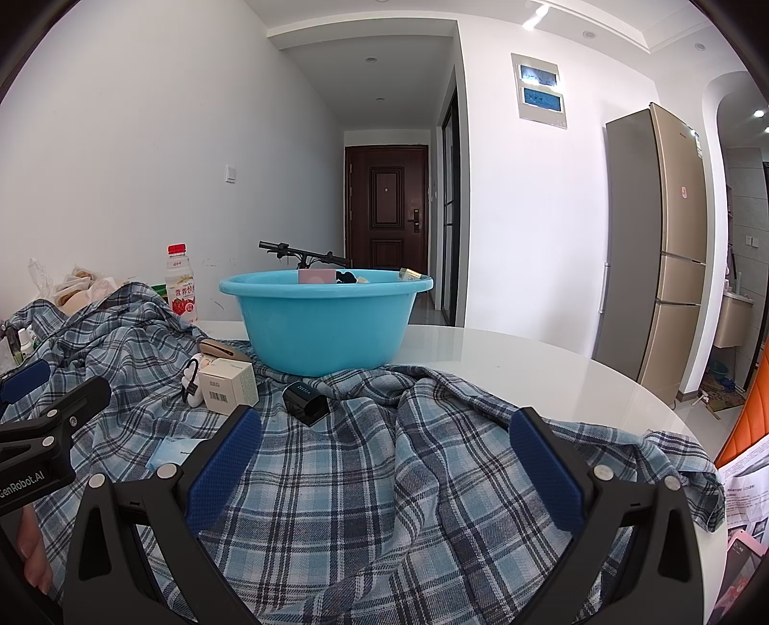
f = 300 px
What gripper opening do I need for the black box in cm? Roughly 5.1cm.
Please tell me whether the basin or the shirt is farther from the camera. That would be the basin.
